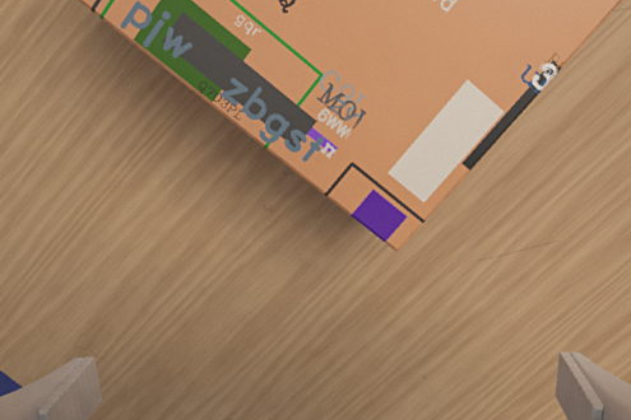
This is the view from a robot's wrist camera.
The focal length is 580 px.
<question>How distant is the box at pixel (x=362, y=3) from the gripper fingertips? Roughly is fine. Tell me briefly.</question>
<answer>The box sits 8 cm from the gripper's fingertips.</answer>
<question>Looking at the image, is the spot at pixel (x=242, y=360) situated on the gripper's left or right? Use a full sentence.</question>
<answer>The spot at pixel (x=242, y=360) is positioned to the gripper's left.</answer>
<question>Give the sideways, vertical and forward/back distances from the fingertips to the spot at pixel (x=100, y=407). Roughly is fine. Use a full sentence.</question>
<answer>To touch the spot at pixel (x=100, y=407), the robot must shift its gripper 8 cm left, 5 cm down and 7 cm forward.</answer>
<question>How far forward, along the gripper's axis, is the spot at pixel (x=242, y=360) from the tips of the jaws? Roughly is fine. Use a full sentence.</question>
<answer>Moving straight along its axis, the tool tip reaches the level of the spot at pixel (x=242, y=360) after 7 cm.</answer>
